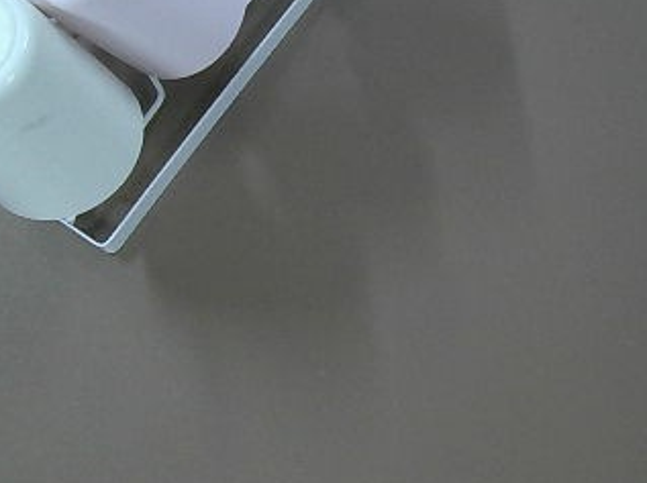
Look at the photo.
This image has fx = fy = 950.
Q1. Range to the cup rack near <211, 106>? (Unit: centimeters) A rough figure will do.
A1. 51 cm

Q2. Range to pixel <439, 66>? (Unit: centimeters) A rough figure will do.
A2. 51 cm

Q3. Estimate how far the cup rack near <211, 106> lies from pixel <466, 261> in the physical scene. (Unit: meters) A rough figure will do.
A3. 0.16 m

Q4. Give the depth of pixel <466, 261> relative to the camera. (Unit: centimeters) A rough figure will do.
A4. 48 cm

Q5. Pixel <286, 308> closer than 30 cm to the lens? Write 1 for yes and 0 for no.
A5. 0

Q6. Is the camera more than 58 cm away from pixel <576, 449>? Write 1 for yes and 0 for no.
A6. 0

